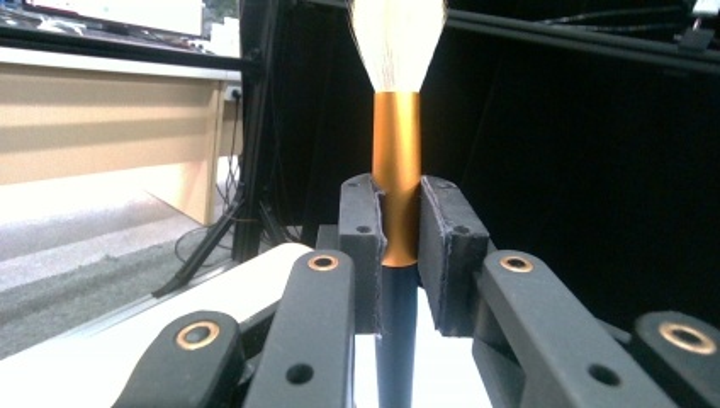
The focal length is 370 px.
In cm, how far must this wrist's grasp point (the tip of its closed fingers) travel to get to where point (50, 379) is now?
28.0

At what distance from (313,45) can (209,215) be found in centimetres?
99.4

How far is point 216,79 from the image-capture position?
5.055ft

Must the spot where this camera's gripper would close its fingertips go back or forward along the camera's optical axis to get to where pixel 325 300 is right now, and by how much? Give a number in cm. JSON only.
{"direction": "back", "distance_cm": 5.2}

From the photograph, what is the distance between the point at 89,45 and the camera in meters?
0.81

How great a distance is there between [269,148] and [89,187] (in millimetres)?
1190

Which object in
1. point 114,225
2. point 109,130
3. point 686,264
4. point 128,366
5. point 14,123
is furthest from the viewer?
point 114,225

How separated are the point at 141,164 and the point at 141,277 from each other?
1.438 ft

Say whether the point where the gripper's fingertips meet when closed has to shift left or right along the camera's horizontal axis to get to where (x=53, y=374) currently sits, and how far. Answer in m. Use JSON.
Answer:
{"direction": "left", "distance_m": 0.221}

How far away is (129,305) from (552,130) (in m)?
1.43

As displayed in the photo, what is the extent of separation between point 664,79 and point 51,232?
211.8 cm

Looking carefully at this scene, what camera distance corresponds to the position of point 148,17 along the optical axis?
1569mm

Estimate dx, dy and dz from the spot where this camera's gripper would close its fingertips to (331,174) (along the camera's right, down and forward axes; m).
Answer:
(-0.113, -0.118, 1.240)

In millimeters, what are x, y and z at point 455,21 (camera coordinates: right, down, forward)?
(242, -462, 927)

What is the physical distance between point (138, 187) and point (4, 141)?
978 millimetres

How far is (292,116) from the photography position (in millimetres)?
1312

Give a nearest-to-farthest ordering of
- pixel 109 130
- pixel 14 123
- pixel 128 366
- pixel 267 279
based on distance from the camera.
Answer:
pixel 128 366
pixel 267 279
pixel 14 123
pixel 109 130

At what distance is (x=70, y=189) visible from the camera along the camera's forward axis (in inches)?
72.51

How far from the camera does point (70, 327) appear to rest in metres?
1.14

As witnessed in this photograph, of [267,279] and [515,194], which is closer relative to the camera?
[267,279]

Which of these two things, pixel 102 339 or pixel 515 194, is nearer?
pixel 102 339

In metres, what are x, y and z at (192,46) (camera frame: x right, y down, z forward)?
(-0.786, -0.740, 1.721)

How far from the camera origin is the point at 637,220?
87.0 cm

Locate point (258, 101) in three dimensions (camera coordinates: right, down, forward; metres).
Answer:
(-0.347, -0.354, 1.264)

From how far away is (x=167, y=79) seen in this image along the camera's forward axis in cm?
137.9

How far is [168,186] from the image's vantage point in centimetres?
185.4

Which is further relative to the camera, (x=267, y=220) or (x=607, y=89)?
(x=267, y=220)
